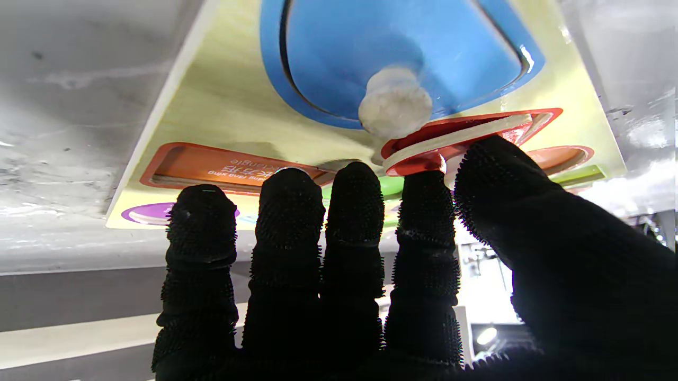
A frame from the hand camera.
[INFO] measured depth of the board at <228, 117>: 0.06 meters
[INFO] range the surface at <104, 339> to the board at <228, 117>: 0.45 meters
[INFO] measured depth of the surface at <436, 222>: 0.10 meters
